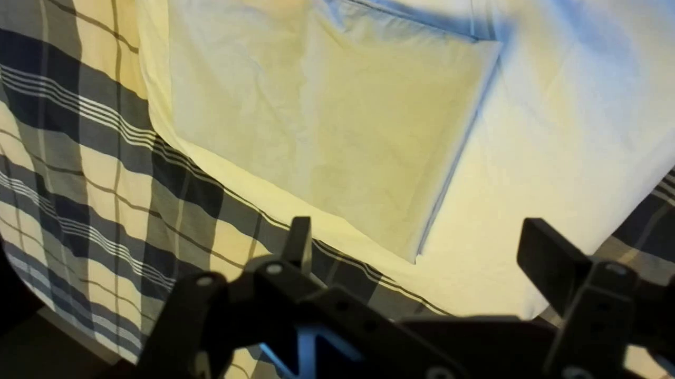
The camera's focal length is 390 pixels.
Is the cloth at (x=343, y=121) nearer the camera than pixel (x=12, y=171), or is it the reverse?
the cloth at (x=343, y=121)
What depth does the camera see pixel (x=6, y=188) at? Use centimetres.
around 90.3 cm
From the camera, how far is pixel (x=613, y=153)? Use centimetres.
around 34.2 cm
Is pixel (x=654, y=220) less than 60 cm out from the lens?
yes
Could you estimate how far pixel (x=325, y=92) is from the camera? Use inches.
around 15.9 in
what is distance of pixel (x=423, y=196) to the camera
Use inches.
around 16.1 in
